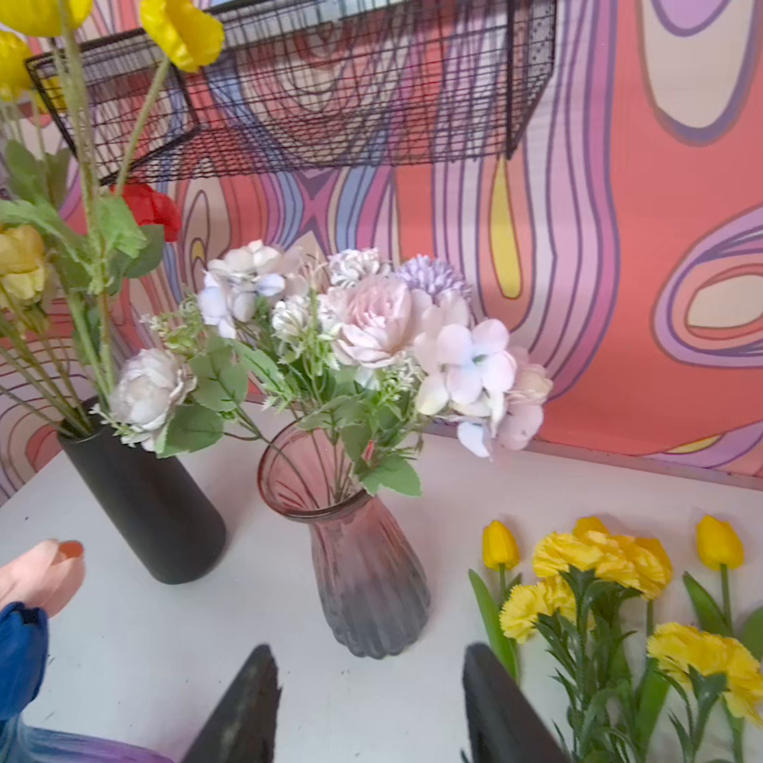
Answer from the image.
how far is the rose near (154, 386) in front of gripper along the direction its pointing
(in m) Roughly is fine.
Around 0.21 meters
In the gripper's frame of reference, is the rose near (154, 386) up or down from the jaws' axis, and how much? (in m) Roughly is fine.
0.04 meters down
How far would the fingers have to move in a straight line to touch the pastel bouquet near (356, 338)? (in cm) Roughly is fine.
Around 18 centimeters
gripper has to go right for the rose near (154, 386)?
No
